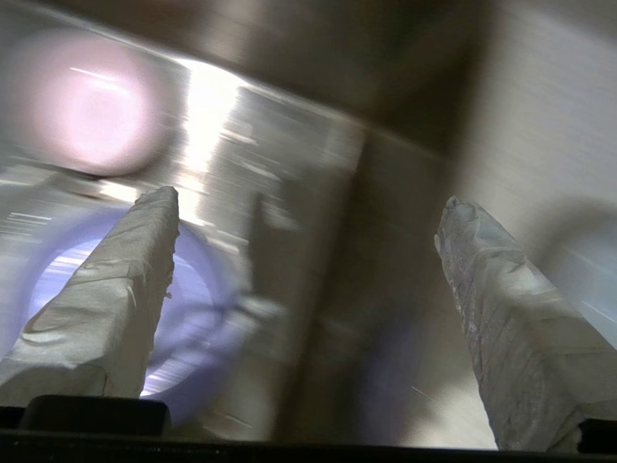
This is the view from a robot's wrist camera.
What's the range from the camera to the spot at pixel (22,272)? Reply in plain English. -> Seen from the camera, the spot at pixel (22,272) lies at a depth of 14.6 inches.
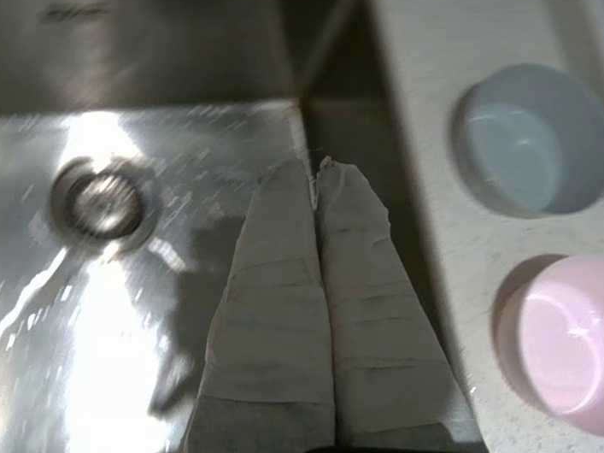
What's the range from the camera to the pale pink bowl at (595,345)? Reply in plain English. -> Seen from the camera, the pale pink bowl at (595,345) lies at a depth of 17.4 inches.
